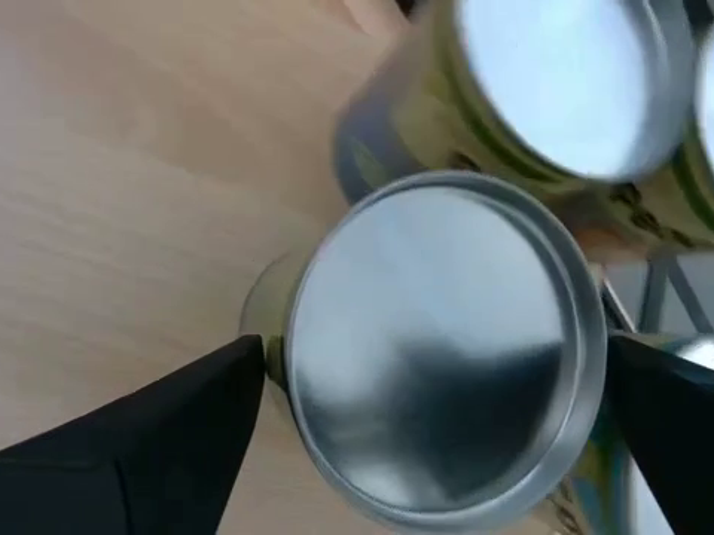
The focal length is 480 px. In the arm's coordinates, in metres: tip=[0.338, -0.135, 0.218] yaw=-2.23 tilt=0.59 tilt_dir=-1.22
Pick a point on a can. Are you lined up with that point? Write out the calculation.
Can: at (433, 349)
Spot straight below the gripper: (440, 351)
Gap right in the image ≈ -0.004 m
Gap up in the image ≈ 0.001 m
Image right, in the arm's axes = (cos(yaw), sin(yaw)) = (cos(-2.23), sin(-2.23)) = (-0.612, -0.790)
Image up, in the arm's axes = (-sin(yaw), cos(yaw)) = (0.790, -0.612)
Move = gap right × image right + gap up × image up = -0.004 × (-0.612, -0.790) + 0.001 × (0.790, -0.612) = (0.003, 0.003) m
Goal = tip + move = (0.338, -0.135) + (0.003, 0.003) = (0.341, -0.132) m
Length of the move = √(0.003² + 0.003²) = 0.004 m
Lined up (within 0.02 m)? 0.004 < 0.02, so yes
